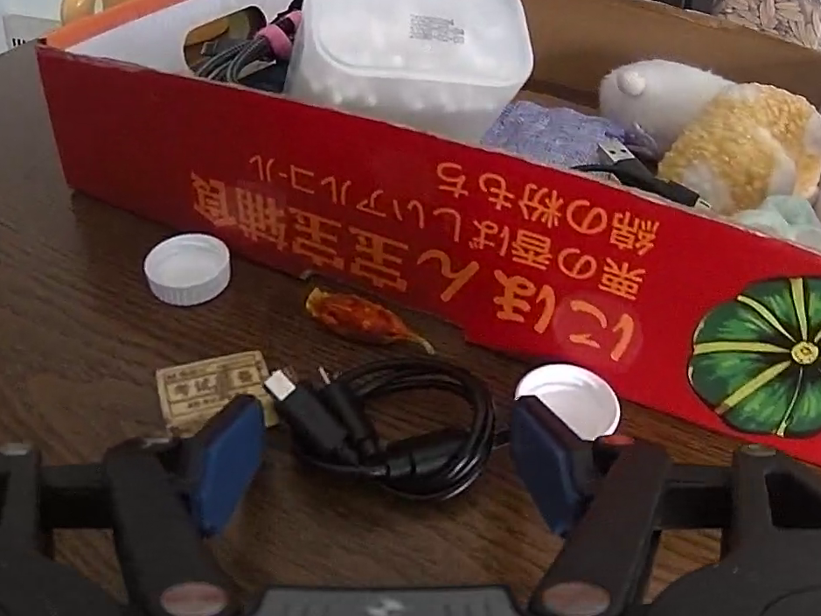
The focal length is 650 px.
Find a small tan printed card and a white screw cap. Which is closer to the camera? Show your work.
Small tan printed card: pixel (212, 387), depth ≈ 16.9 cm
White screw cap: pixel (189, 269), depth ≈ 21.3 cm
Comparison: 16.9 < 21.3
Closer: small tan printed card
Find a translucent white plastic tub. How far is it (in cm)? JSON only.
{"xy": [413, 45], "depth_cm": 16.6}
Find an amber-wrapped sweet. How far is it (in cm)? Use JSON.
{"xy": [360, 315], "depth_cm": 19.4}
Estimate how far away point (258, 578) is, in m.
0.137
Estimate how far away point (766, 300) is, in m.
0.141
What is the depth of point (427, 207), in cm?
17.6
